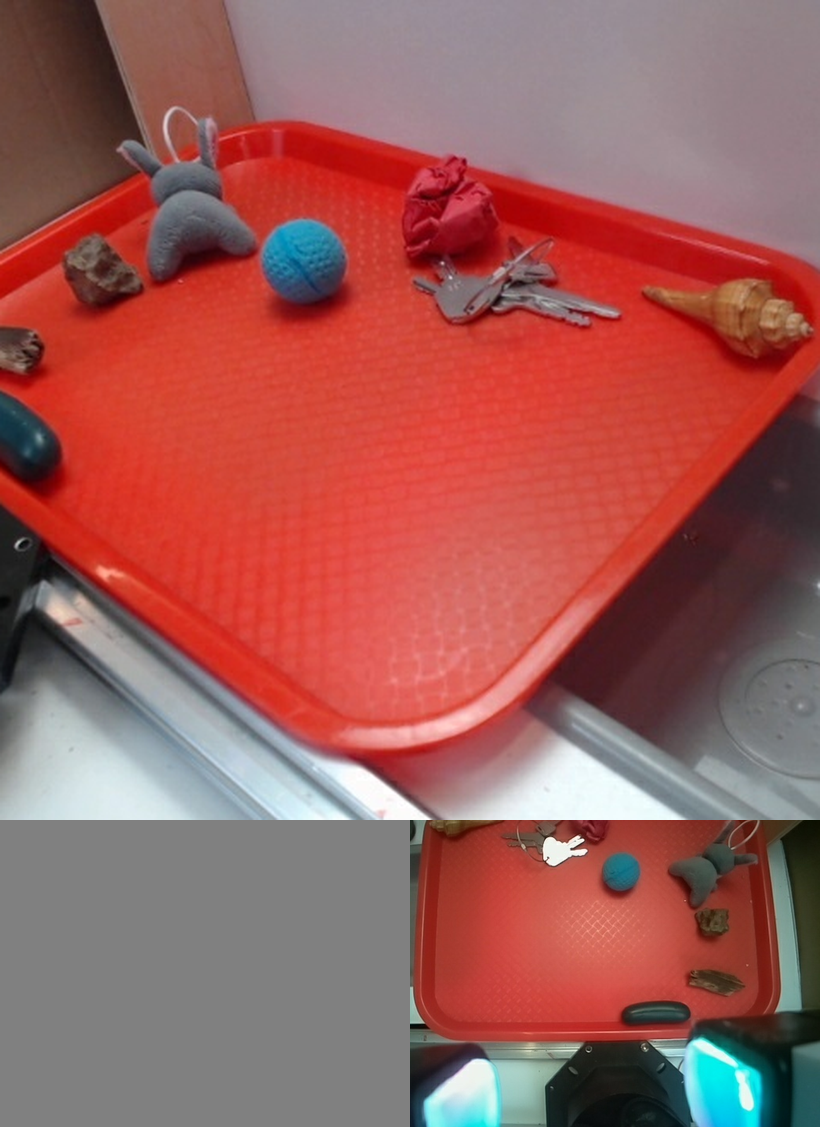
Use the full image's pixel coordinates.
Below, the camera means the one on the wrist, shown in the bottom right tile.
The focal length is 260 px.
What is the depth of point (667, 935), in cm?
29.6
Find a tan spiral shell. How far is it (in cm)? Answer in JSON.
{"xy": [463, 823], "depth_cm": 29.2}
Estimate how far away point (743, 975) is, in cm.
29.3
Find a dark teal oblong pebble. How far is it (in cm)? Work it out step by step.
Position in the image: (654, 1012)
Opposite edges: (622, 1013), (689, 1011)
Apparent size = √((689 − 622)² + (1013 − 1011)²) = 67 px
True size ≈ 7.2 cm
Depth = focal length × true size / apparent size = 260 × 7.2 / 67 = 27.9 cm
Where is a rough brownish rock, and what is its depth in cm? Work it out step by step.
Position in the image: (713, 921)
Opposite edges: (697, 922), (727, 922)
Apparent size = 727 − 697 = 30 px
True size ≈ 3.3 cm
Depth = focal length × true size / apparent size = 260 × 3.3 / 30 = 28.6 cm
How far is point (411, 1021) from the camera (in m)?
0.290
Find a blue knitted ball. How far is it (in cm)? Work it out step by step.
Position in the image: (621, 871)
Opposite edges: (621, 853), (621, 891)
Apparent size = 891 − 853 = 38 px
True size ≈ 3.9 cm
Depth = focal length × true size / apparent size = 260 × 3.9 / 38 = 26.7 cm
